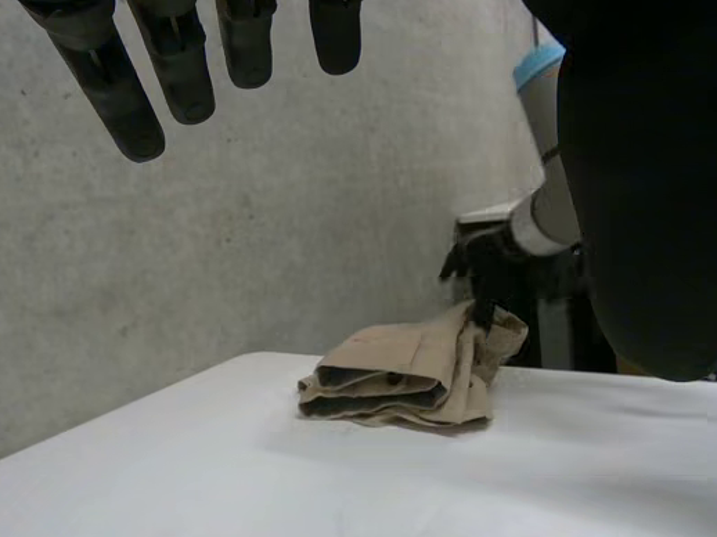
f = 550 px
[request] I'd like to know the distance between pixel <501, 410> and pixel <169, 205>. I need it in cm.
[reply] About 59.8 centimeters
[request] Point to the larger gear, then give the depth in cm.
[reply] No larger gear in view, so I can't say.
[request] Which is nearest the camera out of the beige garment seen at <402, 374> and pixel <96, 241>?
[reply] The beige garment seen at <402, 374>
